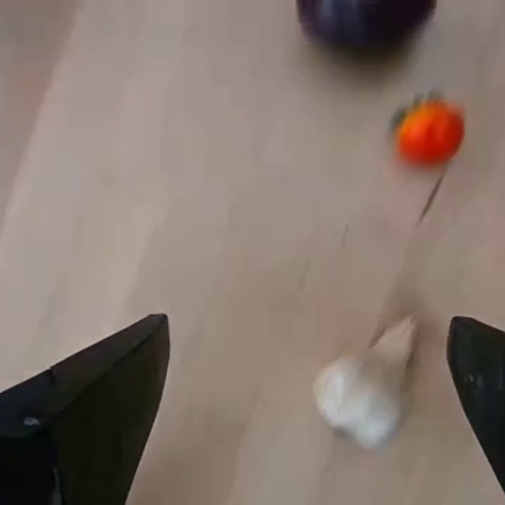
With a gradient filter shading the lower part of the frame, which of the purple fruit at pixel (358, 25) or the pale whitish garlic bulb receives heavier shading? the pale whitish garlic bulb
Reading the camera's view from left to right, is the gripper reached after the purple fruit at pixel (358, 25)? no
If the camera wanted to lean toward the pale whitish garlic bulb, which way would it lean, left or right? right
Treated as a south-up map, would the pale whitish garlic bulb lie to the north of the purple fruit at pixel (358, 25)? yes
